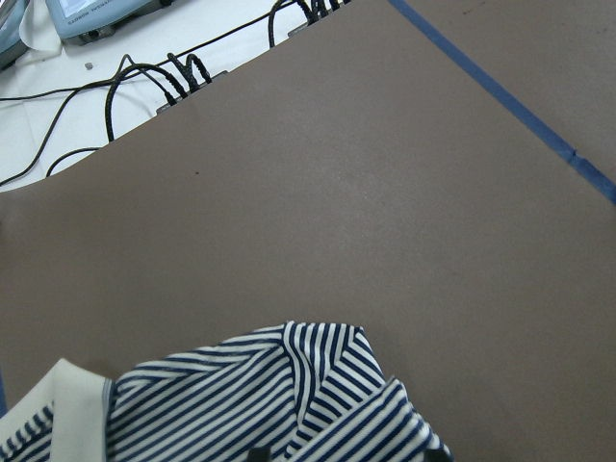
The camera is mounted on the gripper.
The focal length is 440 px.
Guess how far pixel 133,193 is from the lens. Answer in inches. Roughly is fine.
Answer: 14 inches
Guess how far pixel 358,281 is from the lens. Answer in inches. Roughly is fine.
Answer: 11 inches
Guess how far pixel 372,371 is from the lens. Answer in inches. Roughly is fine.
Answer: 9 inches
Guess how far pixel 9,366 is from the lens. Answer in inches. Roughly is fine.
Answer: 12 inches
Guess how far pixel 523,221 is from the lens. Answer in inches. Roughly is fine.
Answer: 11 inches
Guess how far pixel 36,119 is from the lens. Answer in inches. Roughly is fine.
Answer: 23 inches
